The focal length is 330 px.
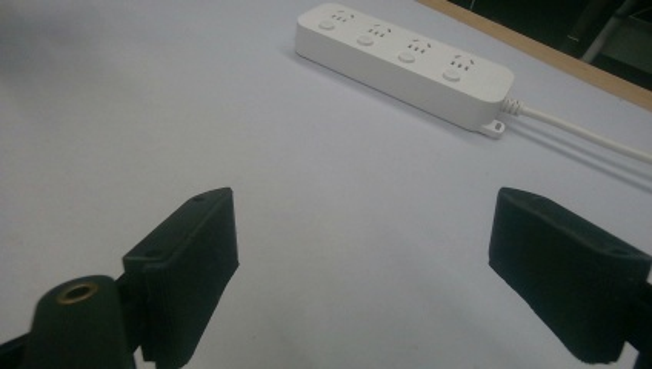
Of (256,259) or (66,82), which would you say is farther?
(66,82)

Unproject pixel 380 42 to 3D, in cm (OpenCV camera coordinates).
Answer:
(5.0, -12.9, 30.0)

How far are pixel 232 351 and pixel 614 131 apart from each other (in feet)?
1.18

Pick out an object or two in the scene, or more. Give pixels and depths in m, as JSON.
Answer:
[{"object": "power strip", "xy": [403, 60], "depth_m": 0.281}]

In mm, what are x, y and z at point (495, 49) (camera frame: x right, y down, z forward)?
(194, -154, 376)

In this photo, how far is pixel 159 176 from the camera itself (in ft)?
0.71

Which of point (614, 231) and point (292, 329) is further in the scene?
point (614, 231)

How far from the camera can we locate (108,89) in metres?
0.27

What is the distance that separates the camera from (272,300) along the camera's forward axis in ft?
0.57

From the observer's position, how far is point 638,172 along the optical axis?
0.26 m

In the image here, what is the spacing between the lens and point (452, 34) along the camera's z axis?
0.39 meters

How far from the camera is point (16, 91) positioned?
0.26 m

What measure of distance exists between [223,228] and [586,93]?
0.40 meters

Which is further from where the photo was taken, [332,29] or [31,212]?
[332,29]

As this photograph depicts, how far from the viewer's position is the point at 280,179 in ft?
0.74

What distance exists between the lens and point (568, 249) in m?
0.07

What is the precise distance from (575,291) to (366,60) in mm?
257

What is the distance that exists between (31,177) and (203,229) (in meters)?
0.20
